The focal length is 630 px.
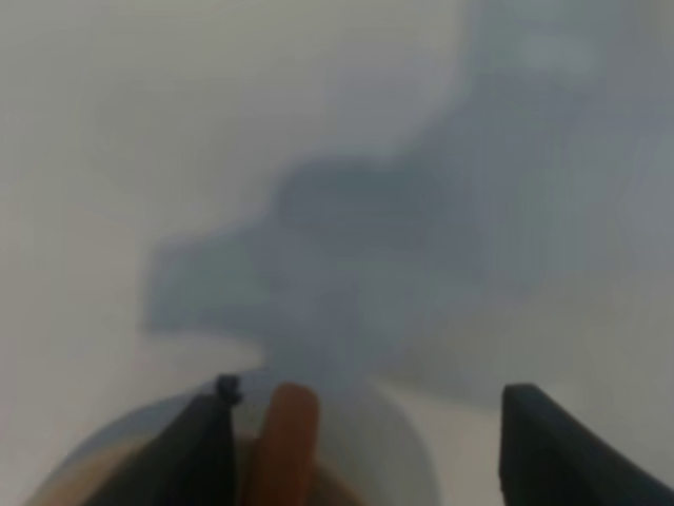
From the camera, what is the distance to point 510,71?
177mm

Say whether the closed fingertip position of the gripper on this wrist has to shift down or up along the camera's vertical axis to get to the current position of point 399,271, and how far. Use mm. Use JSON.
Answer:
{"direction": "up", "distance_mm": 27}

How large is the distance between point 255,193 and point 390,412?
70 millimetres

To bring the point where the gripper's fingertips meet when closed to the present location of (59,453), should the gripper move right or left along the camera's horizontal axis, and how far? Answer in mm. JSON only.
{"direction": "left", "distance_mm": 45}

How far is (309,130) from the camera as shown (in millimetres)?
170

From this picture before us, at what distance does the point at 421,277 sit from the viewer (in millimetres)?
174

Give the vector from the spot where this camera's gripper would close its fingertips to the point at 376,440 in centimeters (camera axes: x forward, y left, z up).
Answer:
(5.3, -0.7, -1.9)

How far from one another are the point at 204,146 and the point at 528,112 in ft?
0.292

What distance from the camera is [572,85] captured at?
17.9 centimetres

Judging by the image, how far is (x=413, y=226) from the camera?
0.571 ft

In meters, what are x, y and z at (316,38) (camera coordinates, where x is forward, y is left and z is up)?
(0.170, 0.005, 0.058)

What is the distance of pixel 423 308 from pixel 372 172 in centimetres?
4.0

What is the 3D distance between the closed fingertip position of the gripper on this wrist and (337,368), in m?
0.052

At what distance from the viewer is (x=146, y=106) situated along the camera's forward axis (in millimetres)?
164

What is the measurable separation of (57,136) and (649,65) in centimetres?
16.2

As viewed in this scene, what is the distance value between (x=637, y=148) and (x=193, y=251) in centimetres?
12.6

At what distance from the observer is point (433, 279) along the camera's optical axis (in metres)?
0.174

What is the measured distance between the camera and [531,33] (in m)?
0.178

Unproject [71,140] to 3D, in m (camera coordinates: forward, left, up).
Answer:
(0.162, 0.067, 0.029)

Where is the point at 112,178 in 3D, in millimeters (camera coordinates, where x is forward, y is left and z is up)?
(163, 57, 20)

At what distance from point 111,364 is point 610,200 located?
14.2cm

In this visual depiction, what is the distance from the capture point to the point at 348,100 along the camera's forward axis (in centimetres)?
17.2
